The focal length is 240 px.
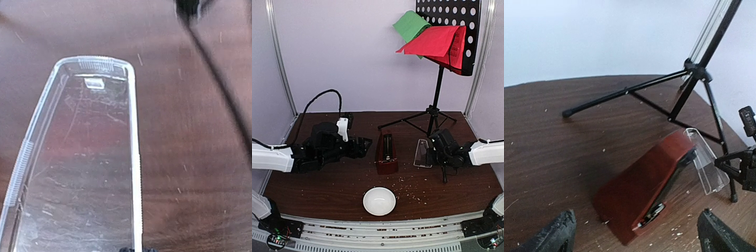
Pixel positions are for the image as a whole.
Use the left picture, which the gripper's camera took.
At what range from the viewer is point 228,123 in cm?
17.7

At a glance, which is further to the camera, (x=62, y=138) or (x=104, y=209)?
(x=62, y=138)

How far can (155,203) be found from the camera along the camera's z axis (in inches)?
6.61

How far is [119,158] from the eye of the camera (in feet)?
0.611

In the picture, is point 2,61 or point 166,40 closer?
point 166,40

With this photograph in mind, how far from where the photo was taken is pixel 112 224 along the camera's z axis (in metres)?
0.170

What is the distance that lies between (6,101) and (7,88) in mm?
16

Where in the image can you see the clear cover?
[74, 186]

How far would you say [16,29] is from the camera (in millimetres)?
267

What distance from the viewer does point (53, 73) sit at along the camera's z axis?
227 mm

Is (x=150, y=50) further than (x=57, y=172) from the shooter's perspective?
Yes

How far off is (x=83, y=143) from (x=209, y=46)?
0.140 m

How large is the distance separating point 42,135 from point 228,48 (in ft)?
0.598

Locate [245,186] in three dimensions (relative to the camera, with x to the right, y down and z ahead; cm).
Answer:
(8.5, 4.3, 15.8)

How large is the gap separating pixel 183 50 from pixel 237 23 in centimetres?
6.6

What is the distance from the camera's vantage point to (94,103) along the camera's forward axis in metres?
0.209

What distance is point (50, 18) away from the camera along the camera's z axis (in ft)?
0.850

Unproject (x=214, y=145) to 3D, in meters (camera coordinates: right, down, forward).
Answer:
(0.066, 0.015, 0.173)
